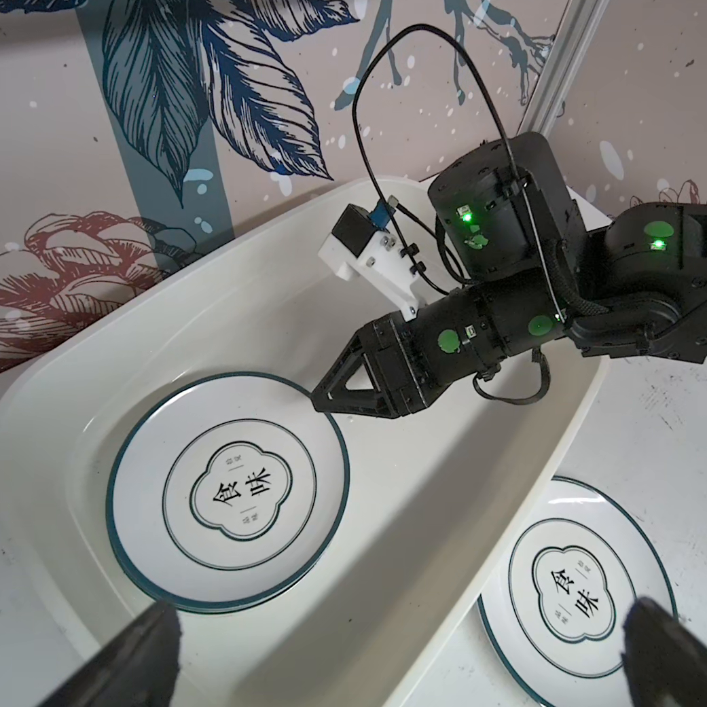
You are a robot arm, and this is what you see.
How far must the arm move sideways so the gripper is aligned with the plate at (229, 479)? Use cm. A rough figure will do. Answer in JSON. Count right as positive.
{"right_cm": -14}
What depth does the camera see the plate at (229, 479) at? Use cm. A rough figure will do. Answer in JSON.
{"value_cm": 37}
